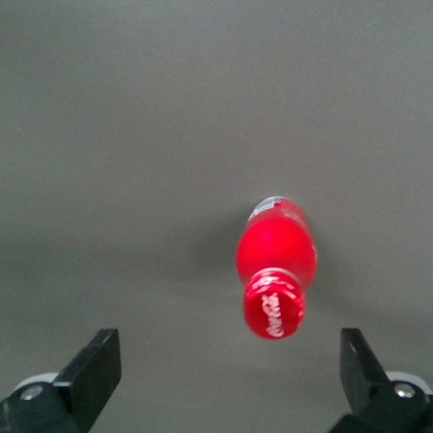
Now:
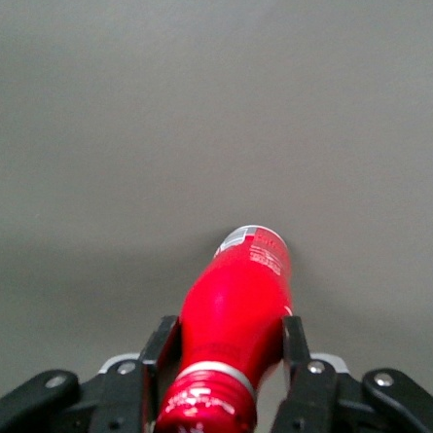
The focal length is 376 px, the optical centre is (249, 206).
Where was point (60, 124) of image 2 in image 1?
[122, 72]
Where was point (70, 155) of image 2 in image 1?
[130, 101]
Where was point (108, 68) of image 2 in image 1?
[166, 21]
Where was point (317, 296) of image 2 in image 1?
[352, 233]
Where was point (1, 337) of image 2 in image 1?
[64, 268]
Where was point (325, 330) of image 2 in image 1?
[359, 265]
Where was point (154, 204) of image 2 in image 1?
[205, 147]
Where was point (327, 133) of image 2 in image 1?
[365, 82]
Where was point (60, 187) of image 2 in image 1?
[120, 130]
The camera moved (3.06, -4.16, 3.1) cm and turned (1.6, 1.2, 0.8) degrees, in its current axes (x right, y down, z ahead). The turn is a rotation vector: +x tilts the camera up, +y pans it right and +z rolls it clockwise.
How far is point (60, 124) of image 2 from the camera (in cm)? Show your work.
Match in image 1: (122, 72)
Lens distortion: small
Corrected for the turn = (122, 72) rotated by (-1.6, -1.2, -0.8) degrees = (113, 85)
Shift in x = 113 - 60 = 53 px
Pixels from centre = 113 - 249 = -136 px
Depth = (focal length * move right - pixels from centre * move ahead) / shift = (376 * 3.06 - (-136) * 3.1) / 53 = (1150.56 - (-421.6)) / 53 = 1572.16 / 53 = 29.7 cm
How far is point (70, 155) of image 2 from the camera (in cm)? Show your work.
Match in image 1: (130, 101)
Lens distortion: small
Corrected for the turn = (130, 101) rotated by (-1.6, -1.2, -0.8) degrees = (121, 113)
Shift in x = 121 - 70 = 51 px
Pixels from centre = 121 - 249 = -128 px
Depth = (focal length * move right - pixels from centre * move ahead) / shift = (376 * 3.06 - (-128) * 3.1) / 51 = (1150.56 - (-396.8)) / 51 = 1547.36 / 51 = 30.3 cm
